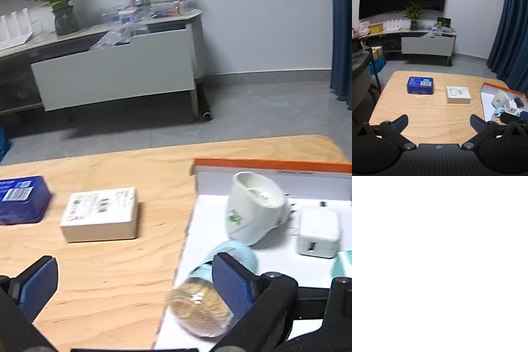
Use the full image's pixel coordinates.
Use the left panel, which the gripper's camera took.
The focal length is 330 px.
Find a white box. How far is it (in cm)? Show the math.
Location: (99, 214)
Opposite edges: (61, 217), (138, 212)
Apparent span = sqrt((138 - 61)**2 + (217 - 212)**2) = 77 px
Real span ~ 8.2 cm
Distance = focal length * real span / apparent span = 330 * 8.2 / 77 = 35.1 cm
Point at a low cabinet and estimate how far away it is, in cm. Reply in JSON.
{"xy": [119, 76], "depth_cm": 116.5}
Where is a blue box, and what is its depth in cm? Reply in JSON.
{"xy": [13, 200], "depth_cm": 37.9}
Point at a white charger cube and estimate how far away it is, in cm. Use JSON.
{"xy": [319, 231], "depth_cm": 25.4}
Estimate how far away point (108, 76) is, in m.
1.17
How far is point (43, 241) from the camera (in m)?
0.36
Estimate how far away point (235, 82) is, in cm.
159.5
